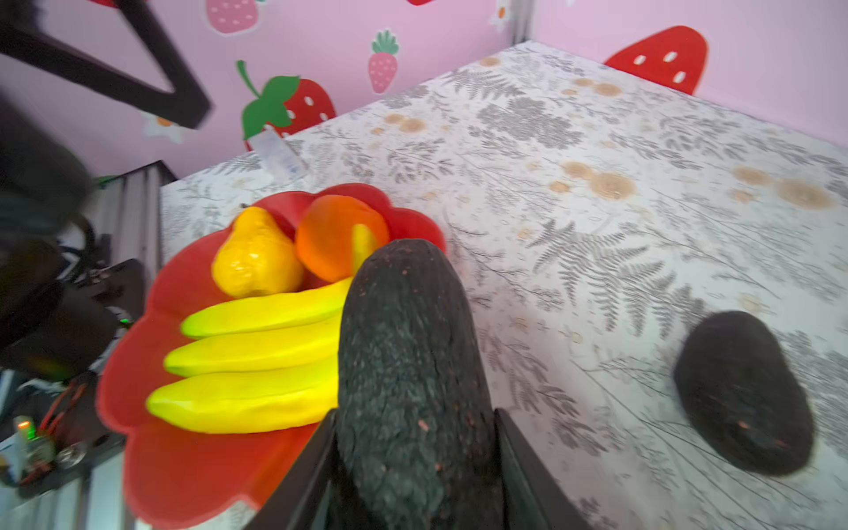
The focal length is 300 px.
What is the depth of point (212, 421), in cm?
18.9
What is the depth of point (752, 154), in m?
0.34
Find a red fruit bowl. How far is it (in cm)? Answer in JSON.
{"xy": [183, 458], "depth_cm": 18.0}
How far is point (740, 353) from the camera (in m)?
0.17
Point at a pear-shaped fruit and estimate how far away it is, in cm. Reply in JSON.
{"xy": [252, 262], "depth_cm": 23.7}
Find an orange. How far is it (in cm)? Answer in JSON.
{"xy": [330, 243], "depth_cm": 23.9}
